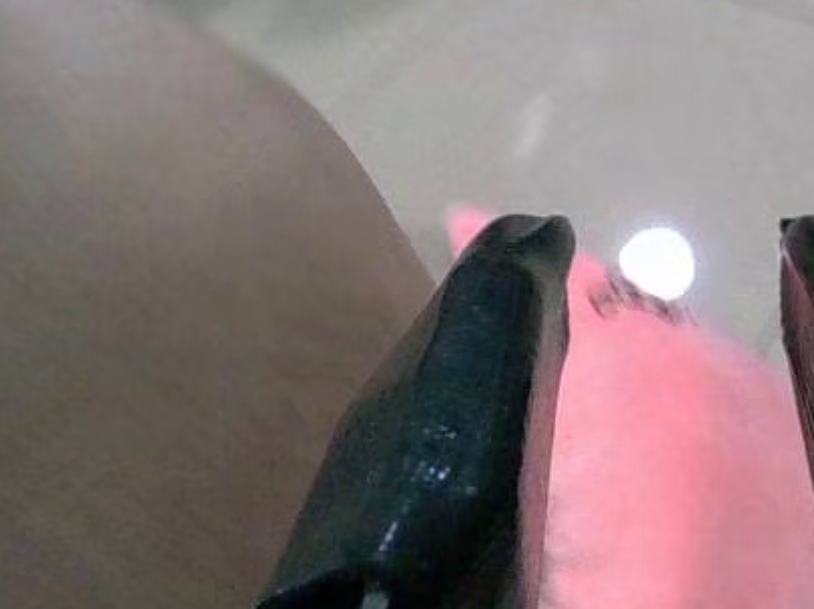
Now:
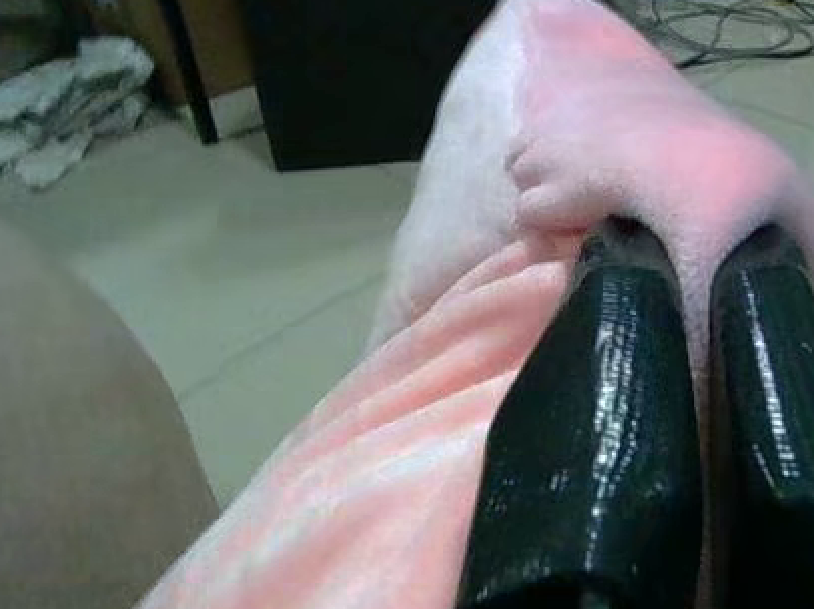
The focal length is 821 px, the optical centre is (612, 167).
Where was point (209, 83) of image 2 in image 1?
out of view
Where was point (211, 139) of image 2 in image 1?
out of view
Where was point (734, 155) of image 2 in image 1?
moved
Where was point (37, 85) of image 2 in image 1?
out of view
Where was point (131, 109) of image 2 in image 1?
out of view
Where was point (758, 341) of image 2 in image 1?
on the gripper
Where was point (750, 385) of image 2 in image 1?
on the gripper
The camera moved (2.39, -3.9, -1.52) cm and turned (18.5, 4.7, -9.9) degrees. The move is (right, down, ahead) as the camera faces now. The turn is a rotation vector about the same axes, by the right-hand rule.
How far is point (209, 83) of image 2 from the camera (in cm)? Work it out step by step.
Match in image 1: out of view, so can't triangulate
Depth: about 135.1 cm
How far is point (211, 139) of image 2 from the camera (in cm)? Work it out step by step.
Match in image 1: out of view, so can't triangulate
Depth: about 123.1 cm
